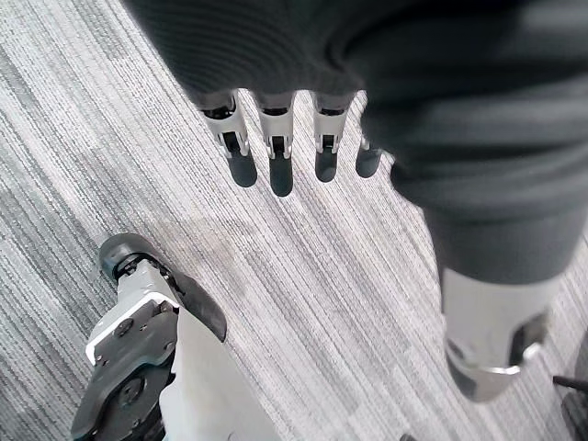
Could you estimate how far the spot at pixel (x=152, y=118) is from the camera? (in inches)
Approximately 16.0 in.

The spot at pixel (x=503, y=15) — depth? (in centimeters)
Approximately 3.9 cm.

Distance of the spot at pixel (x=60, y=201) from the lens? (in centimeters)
Approximately 36.5 cm.

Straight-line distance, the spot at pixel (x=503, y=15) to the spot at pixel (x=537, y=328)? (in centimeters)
Approximately 6.3 cm.

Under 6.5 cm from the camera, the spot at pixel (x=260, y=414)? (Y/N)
N.

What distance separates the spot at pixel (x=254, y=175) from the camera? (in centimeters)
Approximately 16.3 cm.

